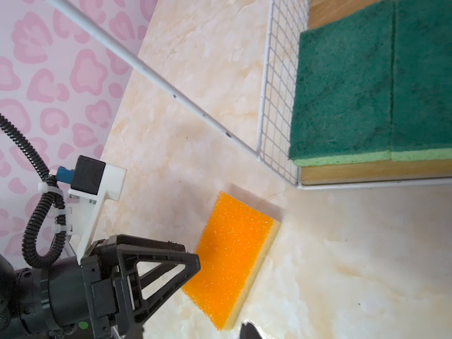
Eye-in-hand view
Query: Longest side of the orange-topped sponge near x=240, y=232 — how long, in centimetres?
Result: 11.3 cm
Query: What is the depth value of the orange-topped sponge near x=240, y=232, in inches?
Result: 9.9 in
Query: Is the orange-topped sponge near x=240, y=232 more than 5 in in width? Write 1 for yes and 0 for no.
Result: 0
